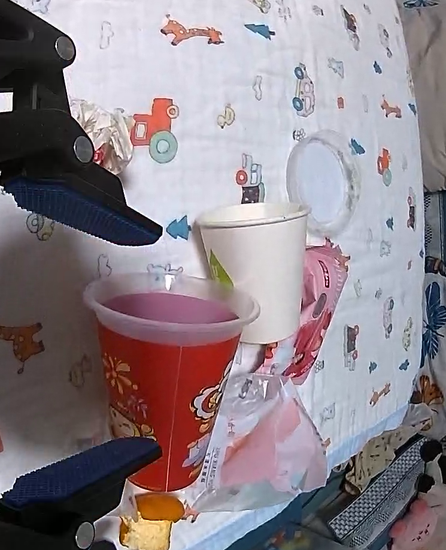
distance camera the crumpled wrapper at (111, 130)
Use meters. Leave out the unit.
0.164
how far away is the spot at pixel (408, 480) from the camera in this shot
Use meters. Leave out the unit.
0.981
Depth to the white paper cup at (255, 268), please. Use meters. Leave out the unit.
0.218
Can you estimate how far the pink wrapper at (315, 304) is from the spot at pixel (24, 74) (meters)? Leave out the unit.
0.239
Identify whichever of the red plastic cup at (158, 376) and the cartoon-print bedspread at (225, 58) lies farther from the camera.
cartoon-print bedspread
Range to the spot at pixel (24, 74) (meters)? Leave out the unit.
0.068
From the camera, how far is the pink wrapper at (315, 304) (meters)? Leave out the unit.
0.266
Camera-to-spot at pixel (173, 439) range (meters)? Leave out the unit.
0.176
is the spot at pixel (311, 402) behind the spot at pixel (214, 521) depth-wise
yes
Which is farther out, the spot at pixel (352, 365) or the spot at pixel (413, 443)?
spot at pixel (413, 443)
